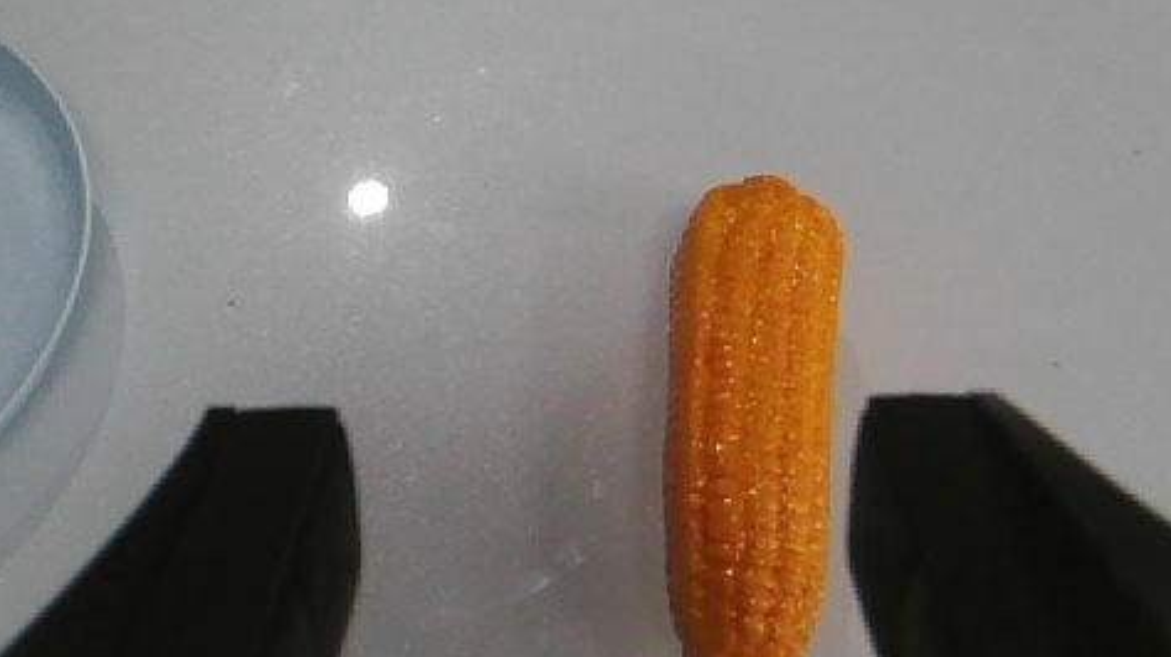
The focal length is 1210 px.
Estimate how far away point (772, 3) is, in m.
0.42
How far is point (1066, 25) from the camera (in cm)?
41.8
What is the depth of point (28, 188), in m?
0.37
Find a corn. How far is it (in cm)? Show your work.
Pixel: (757, 277)
Opposite edges: (667, 443), (827, 450)
Size in the image = √((827 − 667)² + (450 − 443)²) = 160 px
True size ≈ 3.9 cm
Distance from the camera = focal length × true size / size in the image = 1210 × 3.9 / 160 = 29.5 cm
